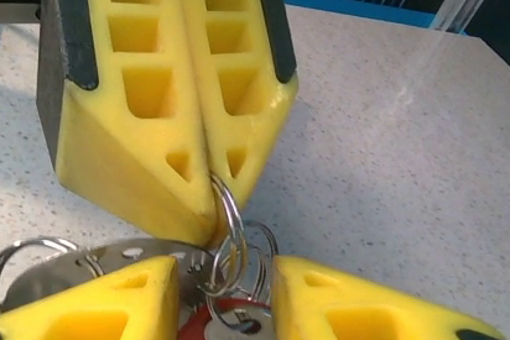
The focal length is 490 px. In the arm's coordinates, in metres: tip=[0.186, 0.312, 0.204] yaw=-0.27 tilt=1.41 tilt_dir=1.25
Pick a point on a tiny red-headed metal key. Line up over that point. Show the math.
Tiny red-headed metal key: pixel (196, 329)
Going straight down, the gripper lands at: (213, 305)
Error right in the image ~ -0.001 m
Error up in the image ~ -0.002 m
Image right, in the arm's axes = (cos(yaw), sin(yaw)) = (cos(-0.27), sin(-0.27)) = (0.964, -0.267)
Image up, in the arm's axes = (-sin(yaw), cos(yaw)) = (0.267, 0.964)
Move = error right * image right + error up * image up = -0.001 * (0.964, -0.267) + (-0.002) * (0.267, 0.964) = (-0.001, -0.002) m
Target = tip + move = (0.186, 0.312) + (-0.001, -0.002) = (0.185, 0.310) m
Length of the move = sqrt((-0.001)**2 + (-0.002)**2) = 0.002 m
Already lined up (within 0.02 m)? 0.002 < 0.02, so yes
